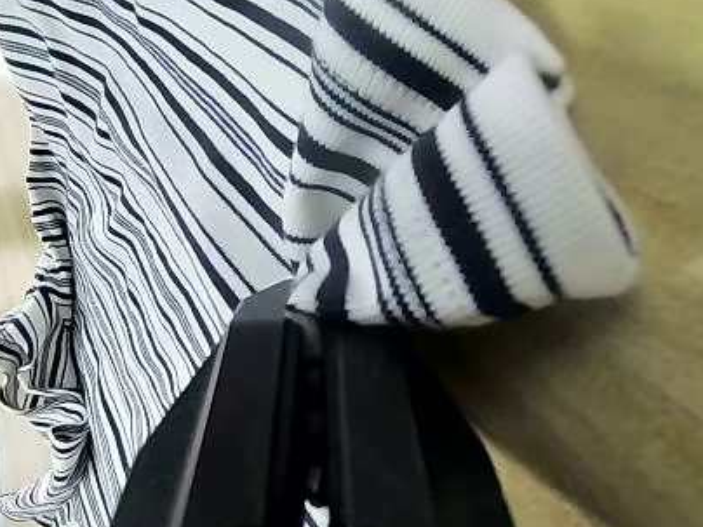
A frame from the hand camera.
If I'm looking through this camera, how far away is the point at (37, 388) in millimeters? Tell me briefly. Its depth is about 330 mm.
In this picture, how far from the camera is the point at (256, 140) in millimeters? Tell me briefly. I'd say 124 mm.
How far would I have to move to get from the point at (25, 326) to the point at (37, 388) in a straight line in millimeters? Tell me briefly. Close to 42 mm.
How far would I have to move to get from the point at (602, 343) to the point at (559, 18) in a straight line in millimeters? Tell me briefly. I'd say 43 mm.
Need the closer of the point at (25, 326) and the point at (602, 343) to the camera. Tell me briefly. The point at (602, 343) is nearer the lens.
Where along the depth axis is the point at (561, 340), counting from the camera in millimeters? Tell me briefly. It's roughly 73 mm from the lens.
